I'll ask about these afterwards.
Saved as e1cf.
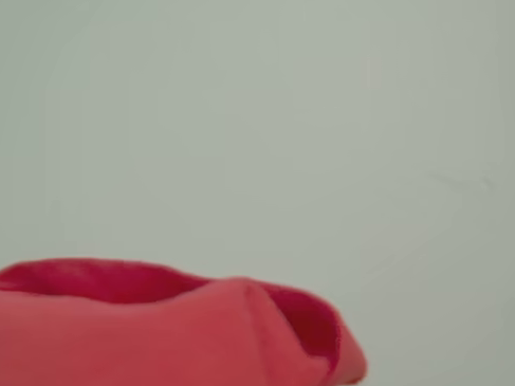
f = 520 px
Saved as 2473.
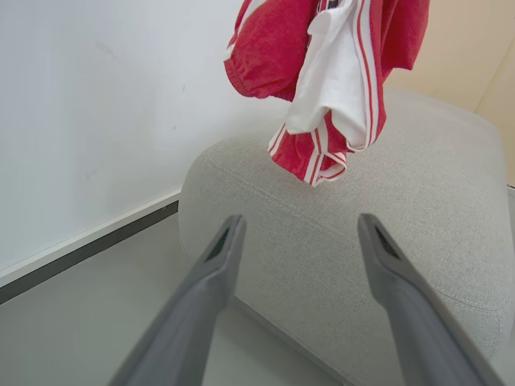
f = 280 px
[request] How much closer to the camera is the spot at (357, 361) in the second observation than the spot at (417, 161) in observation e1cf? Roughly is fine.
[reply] 0.14 meters
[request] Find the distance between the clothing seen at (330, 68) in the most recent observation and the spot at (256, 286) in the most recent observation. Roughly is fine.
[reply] Approximately 0.35 meters
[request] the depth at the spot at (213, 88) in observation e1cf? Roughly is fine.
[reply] Approximately 0.50 meters
